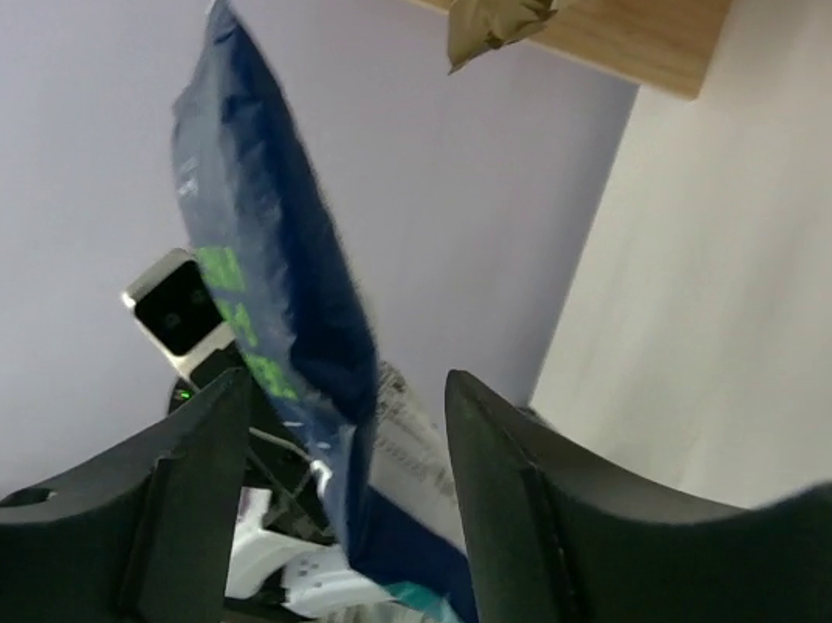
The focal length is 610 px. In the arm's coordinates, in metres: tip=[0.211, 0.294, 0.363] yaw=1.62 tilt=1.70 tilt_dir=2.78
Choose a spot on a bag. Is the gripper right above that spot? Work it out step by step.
Bag: pixel (271, 284)
Where the gripper would land: (346, 384)
Gap right in the picture ≈ 0.021 m, ignoring height (the point only appears left of the landing spot because of the viewpoint)
Gap up in the picture ≈ -0.001 m
Picture right, in the arm's axes = (cos(yaw), sin(yaw)) = (cos(1.62), sin(1.62)) = (-0.049, 0.999)
Picture up, in the arm's axes = (-sin(yaw), cos(yaw)) = (-0.999, -0.049)
Move = gap right × picture right + gap up × picture up = 0.021 × (-0.049, 0.999) + (-0.001) × (-0.999, -0.049) = (0.000, 0.021) m
Goal = tip + move = (0.211, 0.294) + (0.000, 0.021) = (0.211, 0.315) m
Distance to move = √(0.000² + 0.021²) = 0.021 m
Lined up (within 0.02 m)? 0.021 ≥ 0.02, so no
